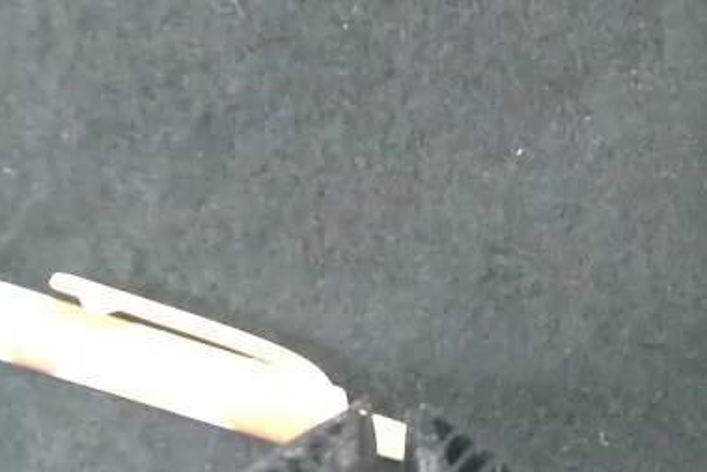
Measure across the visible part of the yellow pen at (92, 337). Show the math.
True span ≈ 1.6 cm
Opposite edges: (78, 385), (108, 287)
Span in pixels = √((108 - 78)² + (385 - 287)²) = 102 px
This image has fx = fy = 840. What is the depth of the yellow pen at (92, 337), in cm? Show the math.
Depth = focal length × true span / span in pixels = 840 × 1.6 / 102 = 13.2 cm
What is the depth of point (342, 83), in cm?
13.7
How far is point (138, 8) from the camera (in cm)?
13.4
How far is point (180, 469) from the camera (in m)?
0.131
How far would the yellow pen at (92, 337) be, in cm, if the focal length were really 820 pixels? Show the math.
Depth = focal length × true span / span in pixels = 820 × 1.6 / 102 = 12.9 cm
